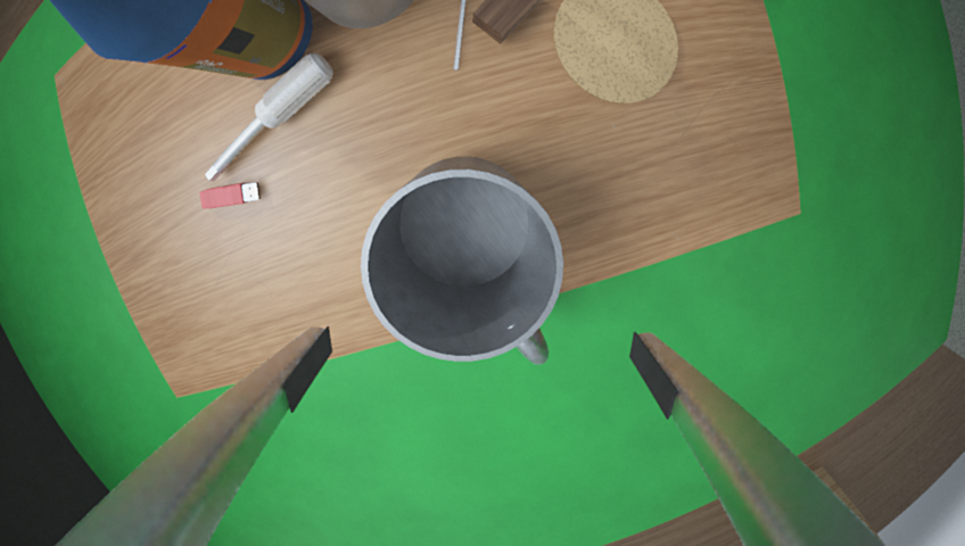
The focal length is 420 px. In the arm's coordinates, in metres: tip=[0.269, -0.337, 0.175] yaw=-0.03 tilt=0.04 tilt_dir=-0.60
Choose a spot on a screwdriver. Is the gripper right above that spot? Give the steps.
Screwdriver: at (279, 106)
Where the gripper would land: (474, 235)
Gap right in the picture ≈ -0.124 m
Gap up in the picture ≈ 0.088 m
Picture right, in the arm's axes = (cos(yaw), sin(yaw)) = (cos(-0.03), sin(-0.03)) = (1.000, -0.030)
Picture up, in the arm's axes = (-sin(yaw), cos(yaw)) = (0.030, 1.000)
Move = gap right × picture right + gap up × picture up = -0.124 × (1.000, -0.030) + 0.088 × (0.030, 1.000) = (-0.121, 0.092) m
Goal = tip + move = (0.269, -0.337) + (-0.121, 0.092) = (0.148, -0.245) m
Distance to move = √((-0.121)² + 0.092²) = 0.152 m
Lined up (within 0.02 m)? 0.152 ≥ 0.02, so no
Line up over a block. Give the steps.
Block: at (502, 16)
Where the gripper would land: (474, 235)
Gap right in the picture ≈ 0.013 m
Gap up in the picture ≈ 0.138 m
Picture right, in the arm's axes = (cos(yaw), sin(yaw)) = (cos(-0.03), sin(-0.03)) = (1.000, -0.030)
Picture up, in the arm's axes = (-sin(yaw), cos(yaw)) = (0.030, 1.000)
Move = gap right × picture right + gap up × picture up = 0.013 × (1.000, -0.030) + 0.138 × (0.030, 1.000) = (0.017, 0.138) m
Goal = tip + move = (0.269, -0.337) + (0.017, 0.138) = (0.286, -0.199) m
Distance to move = √(0.017² + 0.138²) = 0.139 m
Lined up before moving (within 0.02 m)? 0.139 ≥ 0.02, so no
